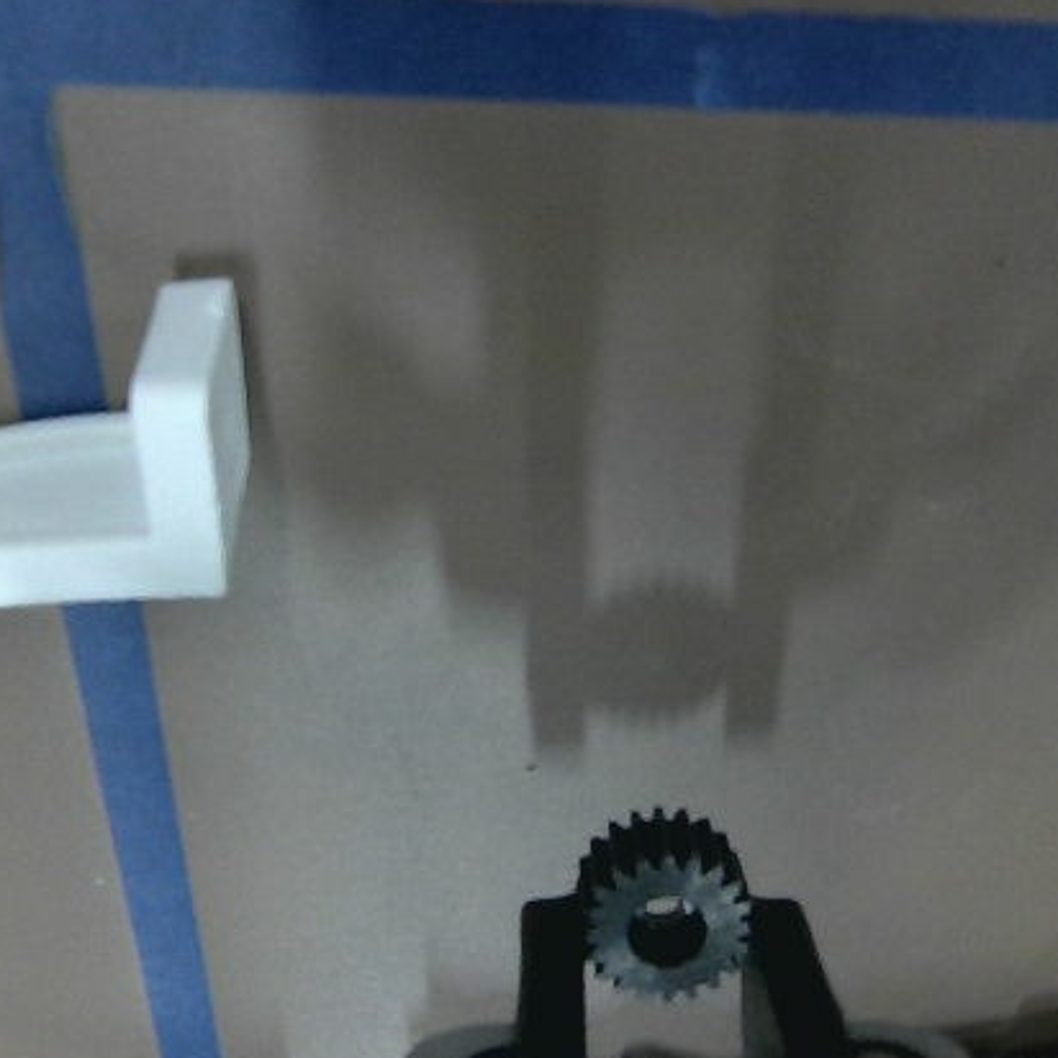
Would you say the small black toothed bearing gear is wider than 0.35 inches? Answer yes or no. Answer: Yes.
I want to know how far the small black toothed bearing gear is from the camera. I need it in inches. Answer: 5.8 inches.
